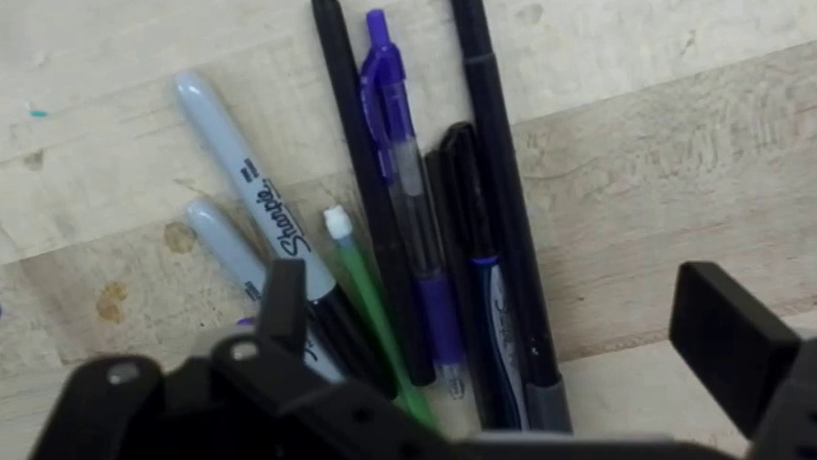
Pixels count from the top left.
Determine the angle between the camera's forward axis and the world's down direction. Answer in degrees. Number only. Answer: 25
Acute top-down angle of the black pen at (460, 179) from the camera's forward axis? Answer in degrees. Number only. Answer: 13
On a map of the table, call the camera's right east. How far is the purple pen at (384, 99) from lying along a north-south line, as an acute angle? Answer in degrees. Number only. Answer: 14
